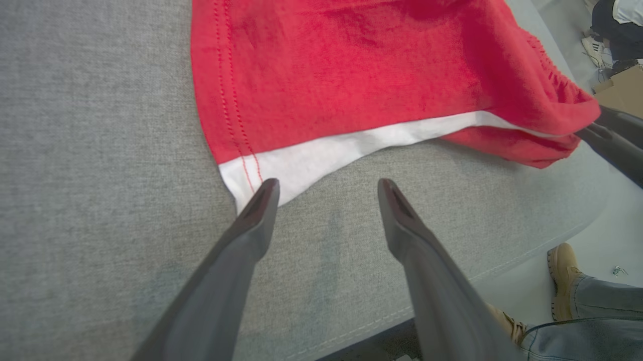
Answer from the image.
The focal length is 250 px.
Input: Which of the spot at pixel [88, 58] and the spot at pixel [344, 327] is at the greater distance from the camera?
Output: The spot at pixel [344, 327]
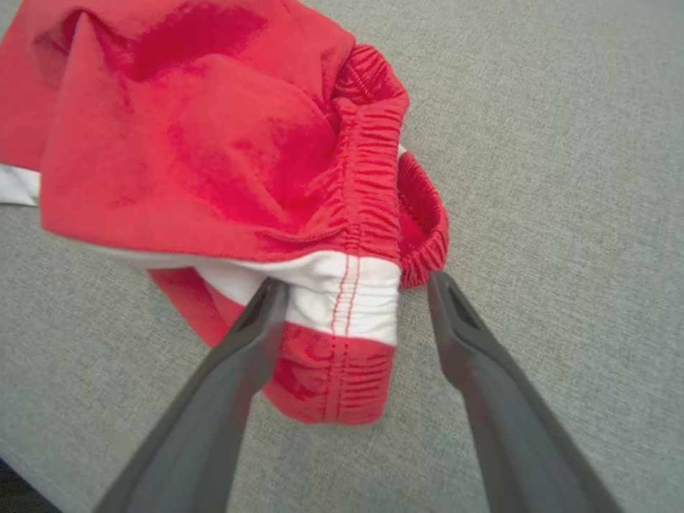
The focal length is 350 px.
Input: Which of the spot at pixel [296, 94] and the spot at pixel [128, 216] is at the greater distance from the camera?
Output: The spot at pixel [296, 94]
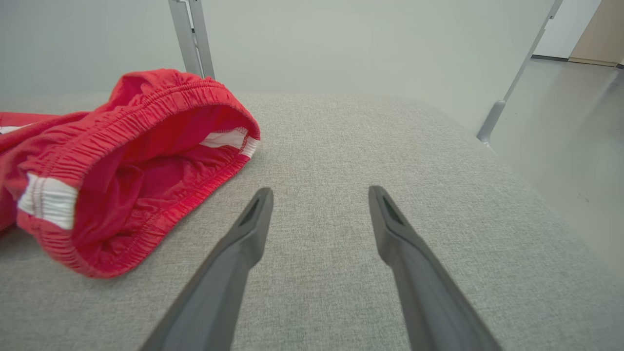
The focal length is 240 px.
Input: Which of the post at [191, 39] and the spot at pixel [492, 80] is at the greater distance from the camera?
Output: The spot at pixel [492, 80]
